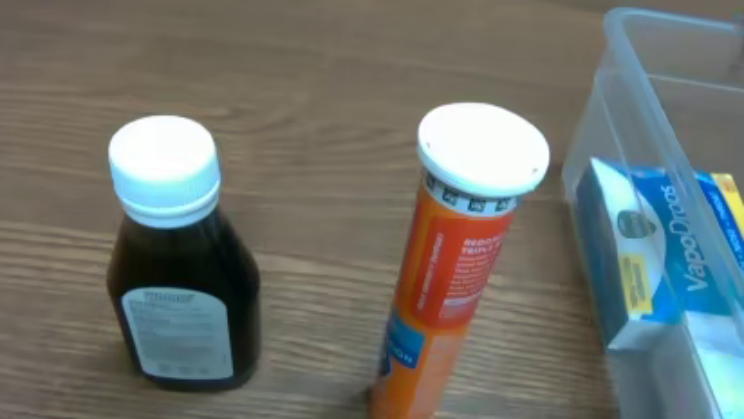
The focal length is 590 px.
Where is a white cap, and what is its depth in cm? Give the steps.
Position in the image: (165, 168)
Edge pixels: (164, 116), (164, 226)
Apparent span = 226 - 116 = 110 px
Actual span ≈ 3.3 cm
Depth = focal length · actual span / apparent span = 590 · 3.3 / 110 = 17.7 cm
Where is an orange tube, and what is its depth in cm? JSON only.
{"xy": [452, 275], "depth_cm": 16.6}
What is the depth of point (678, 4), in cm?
56.1
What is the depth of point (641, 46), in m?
0.317
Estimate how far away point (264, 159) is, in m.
0.342
